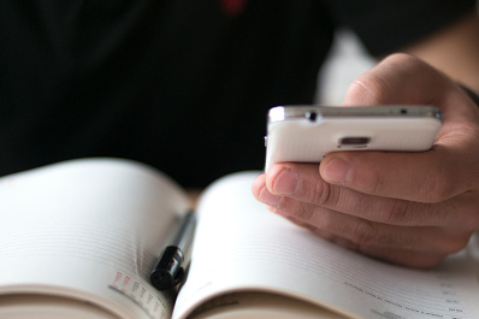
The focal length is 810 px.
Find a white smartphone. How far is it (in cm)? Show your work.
Pixel: (348, 130)
Edges: (265, 137), (441, 124)
Span in the image = √((441 − 265)² + (137 − 124)²) = 176 px
Physical span ≈ 6.9 cm
Distance = focal length × physical span / span in the image = 810 × 6.9 / 176 = 31.8 cm
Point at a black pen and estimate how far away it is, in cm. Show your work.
Pixel: (175, 257)
Edges: (159, 289), (193, 212)
Span in the image = √((193 − 159)² + (289 − 212)²) = 84 px
Physical span ≈ 3.7 cm
Distance = focal length × physical span / span in the image = 810 × 3.7 / 84 = 35.7 cm
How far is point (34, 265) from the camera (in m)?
0.32
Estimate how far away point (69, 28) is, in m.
0.56
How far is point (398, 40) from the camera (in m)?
0.57
